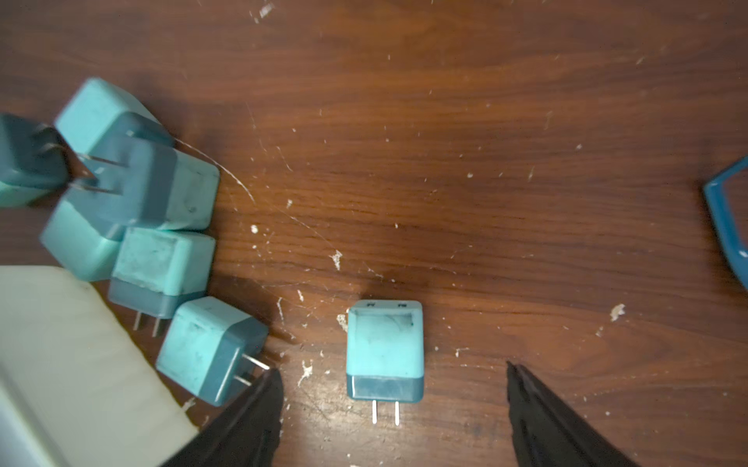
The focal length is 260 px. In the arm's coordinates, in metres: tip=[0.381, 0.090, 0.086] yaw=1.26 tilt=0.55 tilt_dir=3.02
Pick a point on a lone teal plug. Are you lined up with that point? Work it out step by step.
Lone teal plug: at (384, 351)
Spot straight below the gripper: (388, 349)
Offset right in the picture: about -0.002 m
Offset up in the picture: about -0.001 m
Picture right, in the arm's axes = (cos(yaw), sin(yaw)) = (cos(1.26), sin(1.26)) = (0.306, 0.952)
Picture up, in the arm's axes = (-sin(yaw), cos(yaw)) = (-0.952, 0.306)
Move = offset right * picture right + offset up * picture up = -0.002 * (0.306, 0.952) + (-0.001) * (-0.952, 0.306) = (0.000, -0.002) m
New position = tip + move = (0.381, 0.090) + (0.000, -0.002) = (0.381, 0.088) m
Distance to move = sqrt(0.000^2 + (-0.002)^2) = 0.002 m
Lined up (within 0.02 m)? 0.002 < 0.02, so yes
